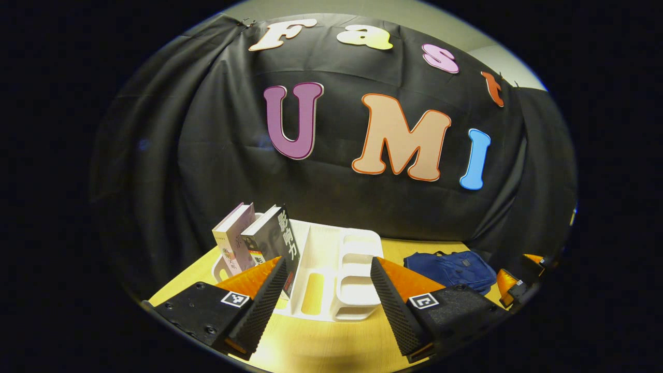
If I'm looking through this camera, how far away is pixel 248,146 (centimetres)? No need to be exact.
In this image, the depth of pixel 248,146 is roughly 55 cm.
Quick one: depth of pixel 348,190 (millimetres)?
Pixel 348,190 has a depth from the camera of 583 mm.
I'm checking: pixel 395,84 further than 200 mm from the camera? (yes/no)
yes
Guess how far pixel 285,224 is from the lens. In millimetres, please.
From the lens, pixel 285,224 is about 358 mm away.
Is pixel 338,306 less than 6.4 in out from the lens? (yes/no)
no
